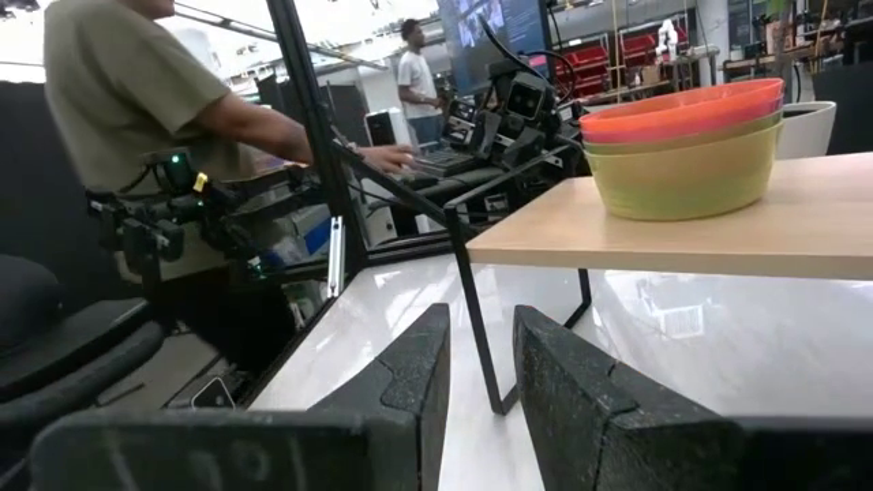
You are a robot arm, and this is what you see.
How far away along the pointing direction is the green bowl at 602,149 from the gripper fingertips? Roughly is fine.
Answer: 8 inches
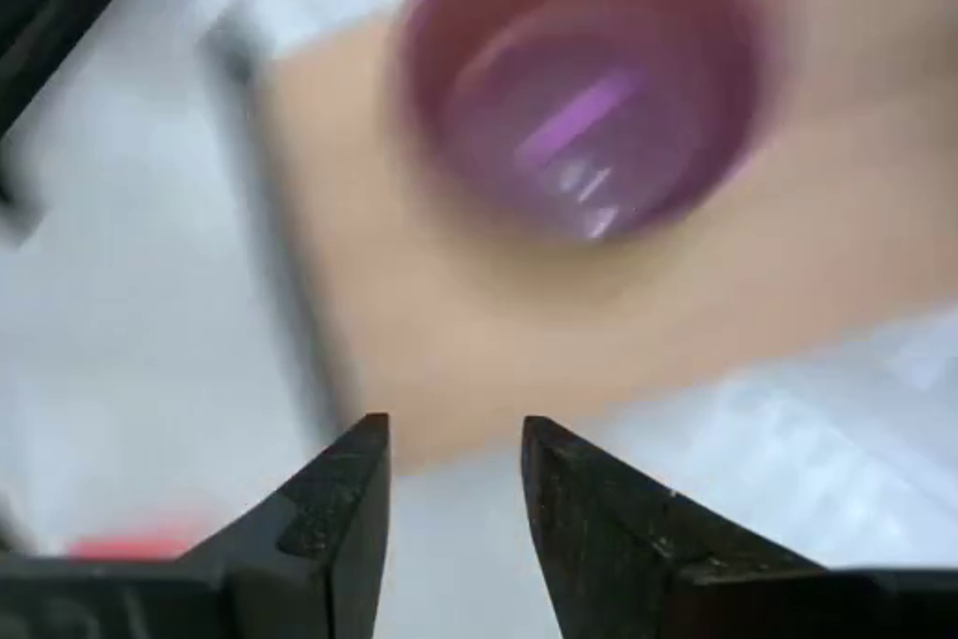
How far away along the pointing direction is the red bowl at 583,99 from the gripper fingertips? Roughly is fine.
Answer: 5 inches
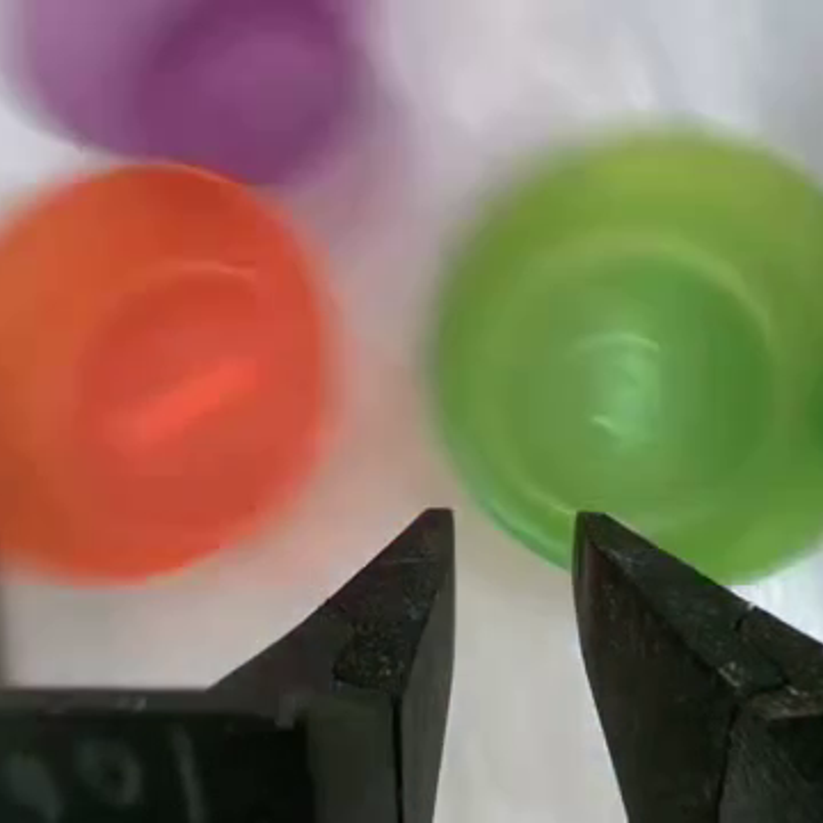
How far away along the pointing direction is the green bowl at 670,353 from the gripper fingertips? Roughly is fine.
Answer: 5 inches
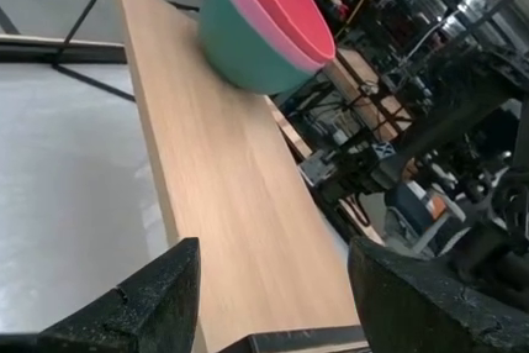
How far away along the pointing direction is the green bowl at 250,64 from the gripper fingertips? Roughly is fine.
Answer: 13 inches
